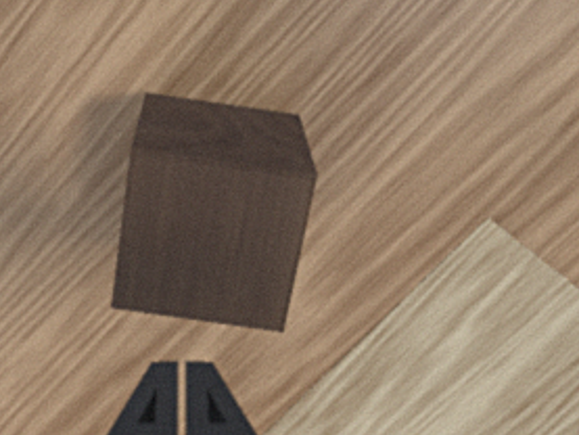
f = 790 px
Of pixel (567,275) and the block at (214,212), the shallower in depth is the block at (214,212).
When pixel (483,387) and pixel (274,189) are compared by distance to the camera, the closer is pixel (274,189).
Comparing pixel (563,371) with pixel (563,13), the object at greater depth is pixel (563,371).
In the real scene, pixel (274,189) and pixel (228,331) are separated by 7.7 centimeters, point to point.
